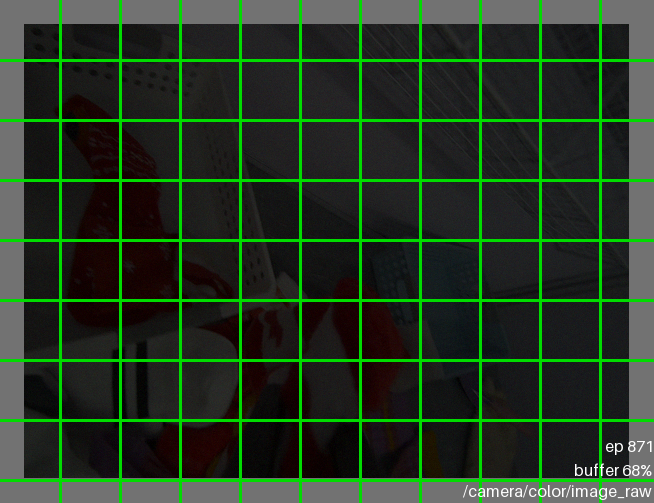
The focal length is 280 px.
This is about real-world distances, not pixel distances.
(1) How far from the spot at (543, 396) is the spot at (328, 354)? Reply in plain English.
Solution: It's about 85.8 cm.
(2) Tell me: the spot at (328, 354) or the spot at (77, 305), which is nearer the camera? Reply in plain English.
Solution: That would be the spot at (328, 354).
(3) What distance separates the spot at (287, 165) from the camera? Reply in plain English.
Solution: Close to 47.3 cm.
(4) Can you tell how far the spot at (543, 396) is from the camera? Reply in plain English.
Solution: 72.3 cm.
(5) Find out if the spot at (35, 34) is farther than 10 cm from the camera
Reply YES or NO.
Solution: YES.
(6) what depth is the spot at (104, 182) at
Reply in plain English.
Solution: It's 24.5 cm away.
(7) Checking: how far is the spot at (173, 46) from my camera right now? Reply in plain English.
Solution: Depth: 29.5 cm.
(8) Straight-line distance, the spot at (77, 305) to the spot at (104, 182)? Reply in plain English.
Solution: My estimate is 10.8 cm.
